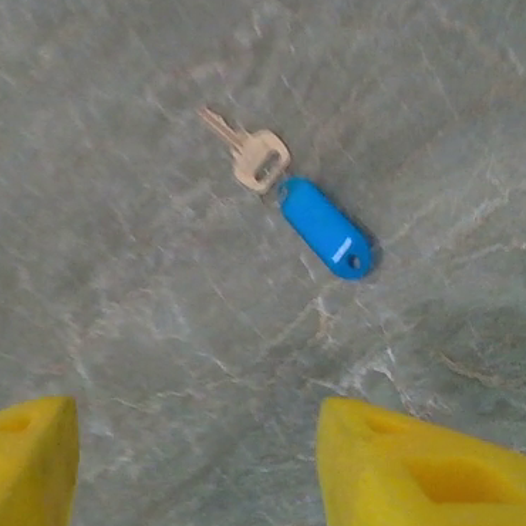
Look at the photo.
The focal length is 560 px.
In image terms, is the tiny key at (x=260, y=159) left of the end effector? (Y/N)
N
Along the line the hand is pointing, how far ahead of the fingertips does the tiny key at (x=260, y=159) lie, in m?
Approx. 0.158 meters
